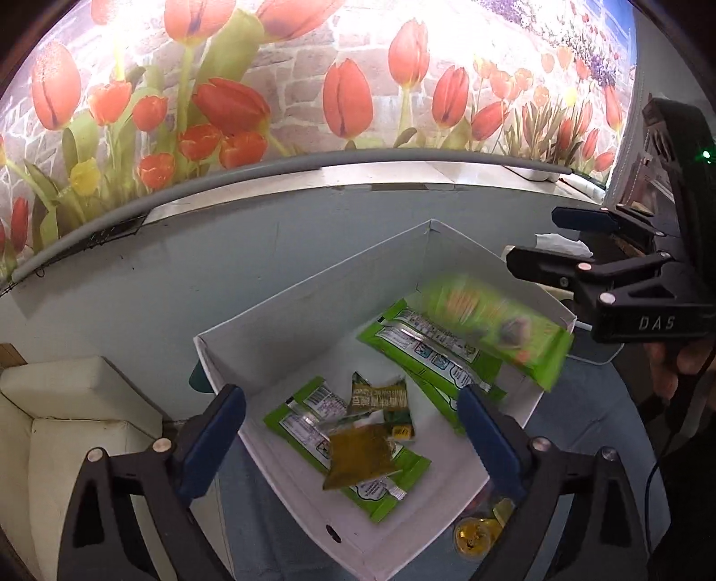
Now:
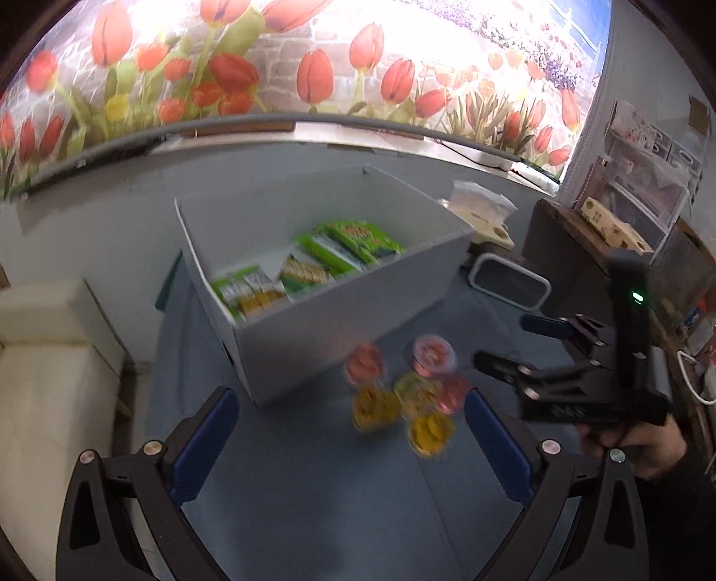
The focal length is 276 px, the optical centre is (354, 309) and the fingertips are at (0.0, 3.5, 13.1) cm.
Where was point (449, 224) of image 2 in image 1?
[547, 310]
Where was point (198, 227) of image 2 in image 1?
[232, 355]
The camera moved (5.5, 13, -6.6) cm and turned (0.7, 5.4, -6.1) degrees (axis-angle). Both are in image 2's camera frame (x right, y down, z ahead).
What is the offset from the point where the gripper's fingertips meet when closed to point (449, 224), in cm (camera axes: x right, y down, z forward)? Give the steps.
Match in image 1: (547, 310)
Lens distortion: too large to triangulate
Depth by eye: about 32.1 cm
Right of the camera: about 12.1 cm
Down from the camera: about -10.8 cm
Offset = (right, down, depth) - fingertips = (12.1, -10.8, 32.1) - (0.0, 3.5, 13.1) = (12.1, -14.3, 19.0) cm
Between the fingers? no
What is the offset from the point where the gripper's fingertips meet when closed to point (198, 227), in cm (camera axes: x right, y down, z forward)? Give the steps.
Match in image 1: (232, 355)
Lens distortion: too large to triangulate
Depth by eye: about 27.9 cm
Right of the camera: about -18.4 cm
Down from the camera: about -9.7 cm
Offset = (right, down, depth) - fingertips = (-18.4, -9.7, 27.9) - (0.0, 3.5, 13.1) = (-18.4, -13.2, 14.8) cm
Between the fingers? no
